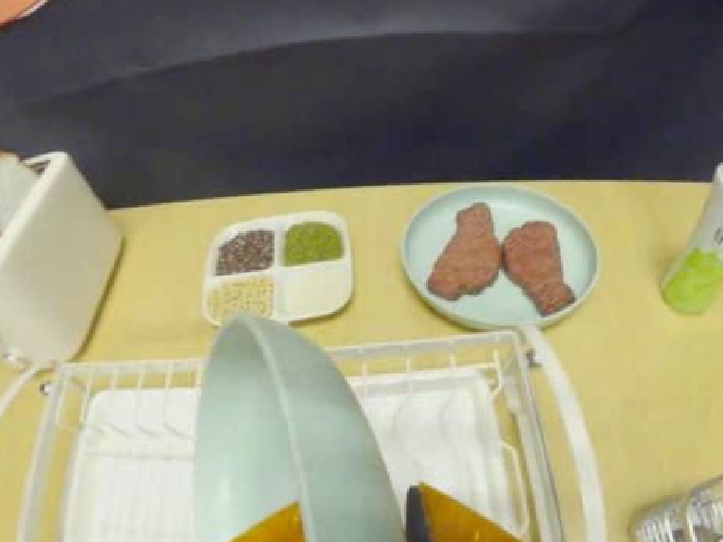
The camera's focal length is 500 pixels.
which is nearer, the white divided tray at <279, 269> or the dish rack at <447, 438>
The dish rack.

Camera-to-upright bottle at <720, 225> range?
About 35.3 cm.

Given pixel <630, 149> and pixel <515, 413>, return the one farther from the camera.
Pixel <630, 149>.

